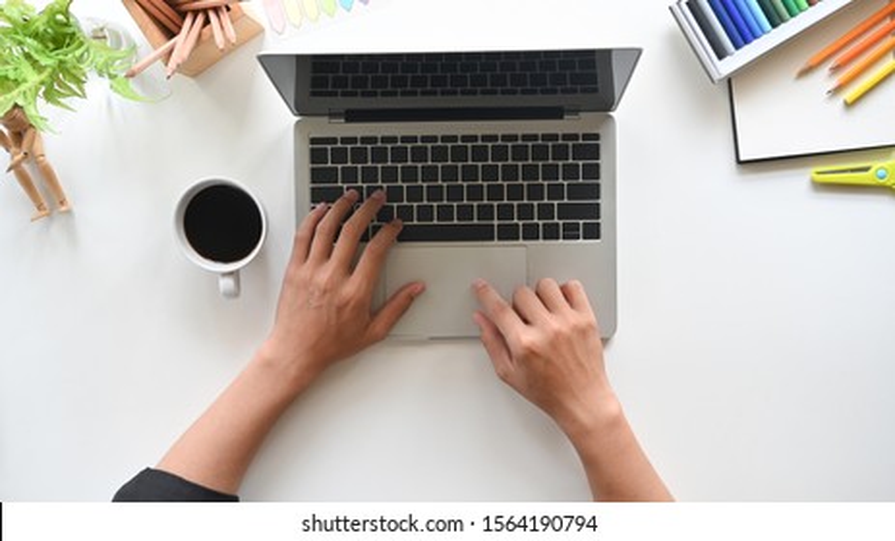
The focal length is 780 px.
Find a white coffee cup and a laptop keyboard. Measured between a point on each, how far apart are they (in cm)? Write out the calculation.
White coffee cup: pixel (221, 228), depth ≈ 71.0 cm
Laptop keyboard: pixel (468, 184), depth ≈ 71.7 cm
Difference across the image ≈ 22.9 cm
Depth difference = 71.7 − 71.0 = 0.7 cm
Straight-line distance = √(difference across the image² + depth difference²) = √(22.9² + 0.7²) = 22.9 cm
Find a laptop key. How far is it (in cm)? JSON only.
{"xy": [447, 232], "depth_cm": 72.1}
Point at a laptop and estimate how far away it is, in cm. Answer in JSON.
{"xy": [468, 169], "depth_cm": 71.7}
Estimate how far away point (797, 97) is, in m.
0.717
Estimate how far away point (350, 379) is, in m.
0.743
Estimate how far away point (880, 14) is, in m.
0.711
